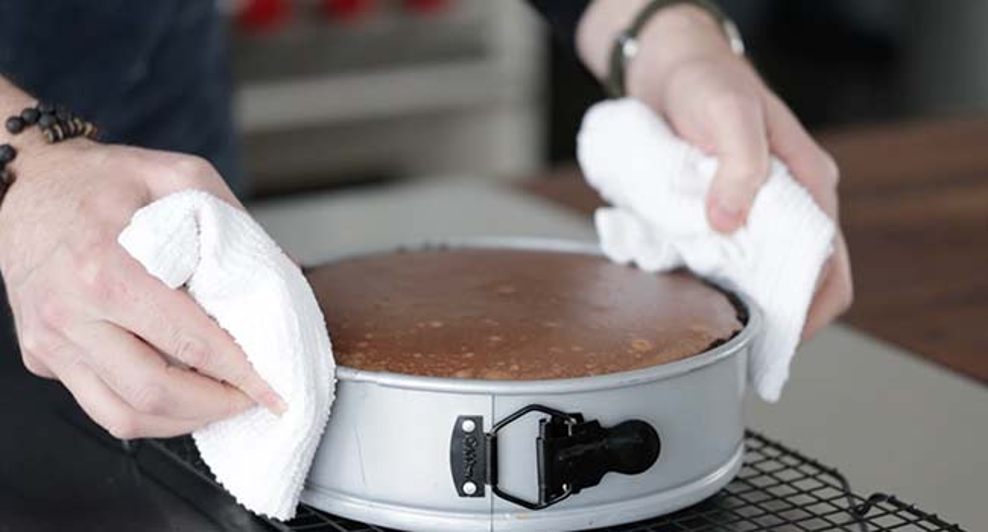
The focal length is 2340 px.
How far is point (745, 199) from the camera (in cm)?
132.2
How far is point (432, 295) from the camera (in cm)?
126.8
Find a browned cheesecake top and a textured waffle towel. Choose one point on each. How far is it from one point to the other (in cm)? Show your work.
Browned cheesecake top: pixel (514, 313), depth: about 123.2 cm
Textured waffle towel: pixel (259, 329), depth: about 112.9 cm
Difference in the image plane: about 12.4 cm
Depth difference = 123.2 - 112.9 = 10.3 cm
Straight-line distance = sqrt(difference in the image plane^2 + depth difference^2) = sqrt(12.4^2 + 10.3^2) = 16.1 cm
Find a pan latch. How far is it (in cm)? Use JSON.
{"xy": [555, 455], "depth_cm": 112.0}
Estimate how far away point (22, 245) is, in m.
1.165
